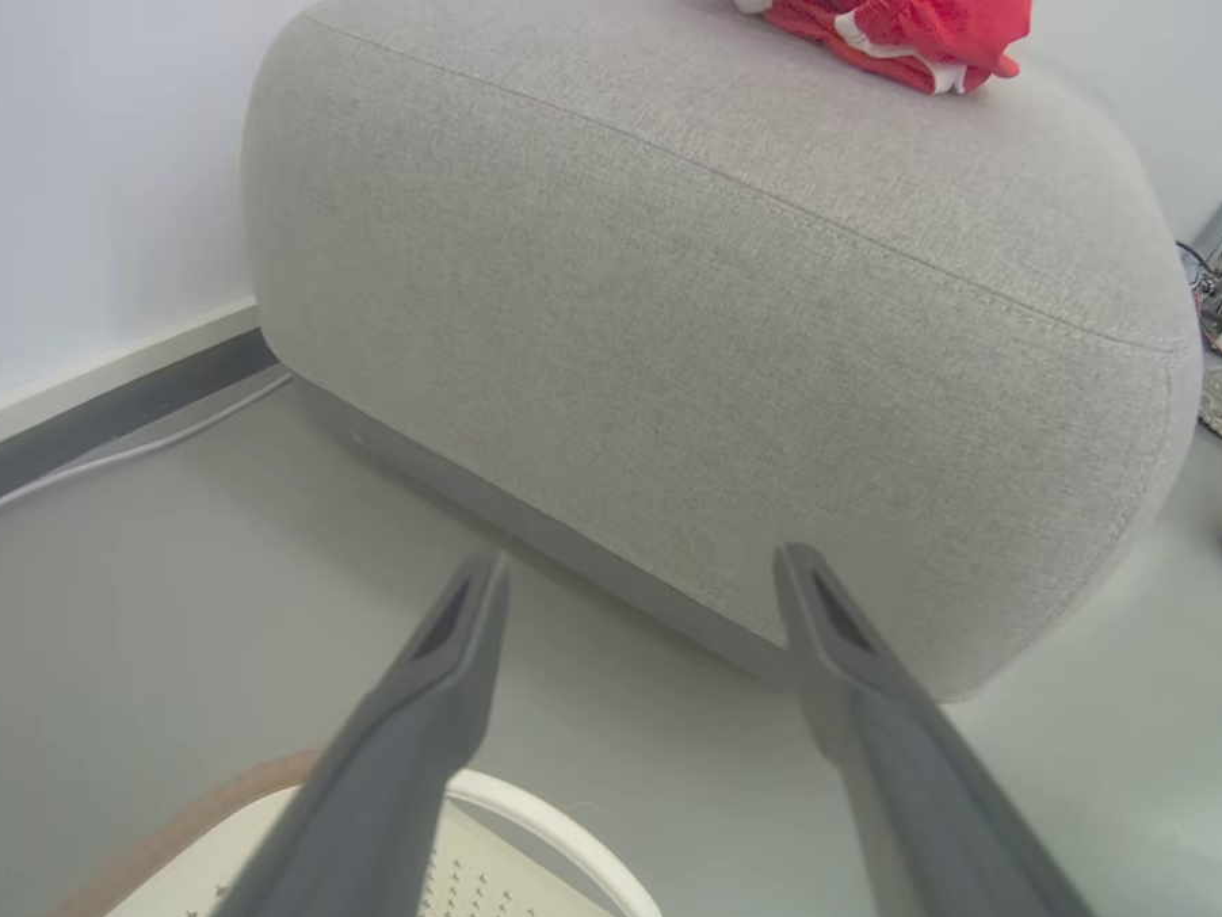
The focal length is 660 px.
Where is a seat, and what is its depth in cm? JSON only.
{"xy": [734, 312], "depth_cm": 29.9}
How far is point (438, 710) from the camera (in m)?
0.081
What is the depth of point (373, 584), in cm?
49.3
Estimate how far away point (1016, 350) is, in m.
0.271
